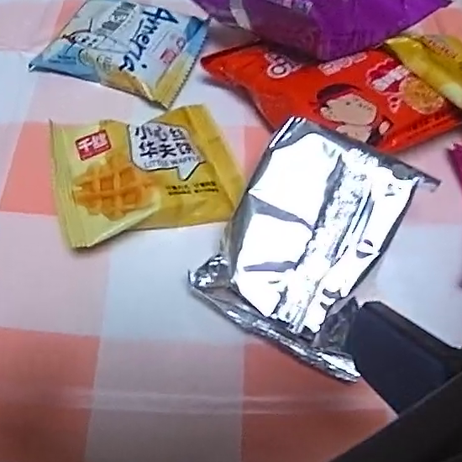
[request] Hey, the place where the pale blue packet seen at (117, 42) is: how would the purple bag seen at (317, 12) have to move to get there, in the camera's left/right, up/down and forward/back?
[reply] 9.0 centimetres to the left; 0.3 centimetres down; 6.1 centimetres forward
[request] With respect to the image's vertical axis, is the yellow packet seen at (168, 171) displaced down or up from the purple bag seen at (317, 12)?
[reply] down
[request] If the purple bag seen at (317, 12) stays put, which way does the yellow packet seen at (168, 171) go to reach it, right or left?
[reply] right
[request] Would a finger opening of 4 centimetres be too small for the pale blue packet seen at (117, 42)? (Y/N)
[reply] Y
